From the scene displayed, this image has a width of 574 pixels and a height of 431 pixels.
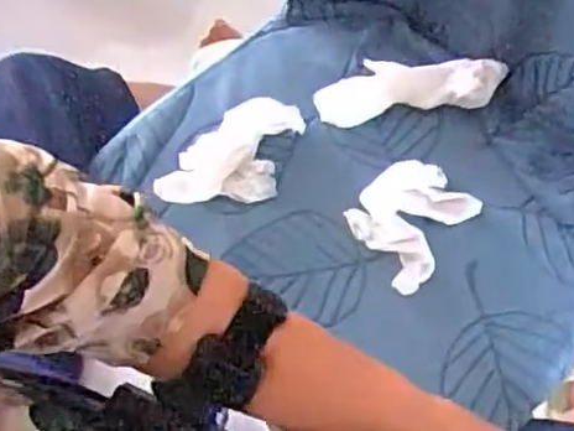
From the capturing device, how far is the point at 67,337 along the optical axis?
0.372m

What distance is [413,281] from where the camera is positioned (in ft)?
2.013

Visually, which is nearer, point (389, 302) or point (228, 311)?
point (228, 311)

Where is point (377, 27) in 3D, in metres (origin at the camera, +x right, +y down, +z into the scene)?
(0.084, -0.173, 0.715)

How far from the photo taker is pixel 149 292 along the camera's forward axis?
36.5cm

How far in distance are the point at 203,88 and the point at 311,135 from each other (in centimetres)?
10.8

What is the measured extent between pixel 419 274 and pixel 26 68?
15.56 inches

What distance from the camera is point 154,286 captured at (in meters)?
0.365

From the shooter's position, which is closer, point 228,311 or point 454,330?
point 228,311

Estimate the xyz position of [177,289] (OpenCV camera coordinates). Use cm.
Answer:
(-5.2, 3.5, 37.0)

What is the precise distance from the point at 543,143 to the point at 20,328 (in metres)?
0.466

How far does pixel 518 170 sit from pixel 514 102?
6.1 cm

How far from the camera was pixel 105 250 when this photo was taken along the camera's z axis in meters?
0.362

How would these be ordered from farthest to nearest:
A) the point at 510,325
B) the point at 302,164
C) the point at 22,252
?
the point at 302,164 > the point at 510,325 > the point at 22,252

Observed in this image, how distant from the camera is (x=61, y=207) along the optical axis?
36.1cm

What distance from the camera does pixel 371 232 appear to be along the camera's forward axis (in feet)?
1.967

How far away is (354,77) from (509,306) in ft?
0.776

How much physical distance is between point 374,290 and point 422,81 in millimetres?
191

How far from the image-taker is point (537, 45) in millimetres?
646

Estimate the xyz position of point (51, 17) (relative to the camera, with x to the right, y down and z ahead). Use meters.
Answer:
(-0.588, -0.493, 1.957)

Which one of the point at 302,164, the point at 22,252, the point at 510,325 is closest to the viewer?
the point at 22,252

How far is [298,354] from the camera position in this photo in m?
0.381

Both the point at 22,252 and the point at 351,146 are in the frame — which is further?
the point at 351,146
